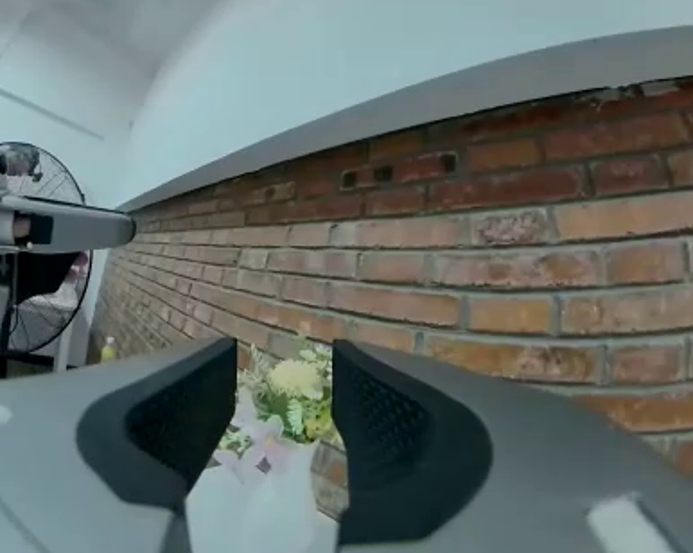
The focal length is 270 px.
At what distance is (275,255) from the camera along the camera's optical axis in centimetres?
61.8

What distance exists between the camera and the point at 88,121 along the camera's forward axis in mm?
1508

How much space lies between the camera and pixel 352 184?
525 millimetres

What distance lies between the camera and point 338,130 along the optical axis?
44.2 centimetres

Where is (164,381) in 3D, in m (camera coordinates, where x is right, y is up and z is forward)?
(-0.047, -0.031, 0.063)

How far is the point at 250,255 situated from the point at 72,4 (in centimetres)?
313.3

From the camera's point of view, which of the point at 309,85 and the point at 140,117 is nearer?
the point at 309,85

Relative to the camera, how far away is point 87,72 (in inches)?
52.49

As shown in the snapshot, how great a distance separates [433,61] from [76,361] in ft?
9.581

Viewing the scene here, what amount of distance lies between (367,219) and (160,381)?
1.520 ft

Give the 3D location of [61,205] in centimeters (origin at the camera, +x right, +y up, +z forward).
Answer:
(-18.5, 3.6, 11.5)

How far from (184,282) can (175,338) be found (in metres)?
0.197

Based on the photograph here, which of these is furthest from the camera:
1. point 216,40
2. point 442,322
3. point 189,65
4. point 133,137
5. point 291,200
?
point 133,137

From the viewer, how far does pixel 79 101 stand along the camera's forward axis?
4.523 feet

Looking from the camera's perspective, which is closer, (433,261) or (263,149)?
(433,261)

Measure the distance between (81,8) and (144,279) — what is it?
2732 millimetres

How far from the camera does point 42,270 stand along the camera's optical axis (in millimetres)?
131

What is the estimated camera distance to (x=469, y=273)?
395 millimetres

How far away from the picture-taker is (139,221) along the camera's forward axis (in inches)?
53.67

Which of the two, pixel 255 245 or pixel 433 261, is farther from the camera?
pixel 255 245

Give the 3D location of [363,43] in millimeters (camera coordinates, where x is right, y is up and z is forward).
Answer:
(49, 396, 369)

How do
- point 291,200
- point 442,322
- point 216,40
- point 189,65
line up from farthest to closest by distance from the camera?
point 189,65
point 216,40
point 291,200
point 442,322

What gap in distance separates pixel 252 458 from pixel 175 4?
2.798m
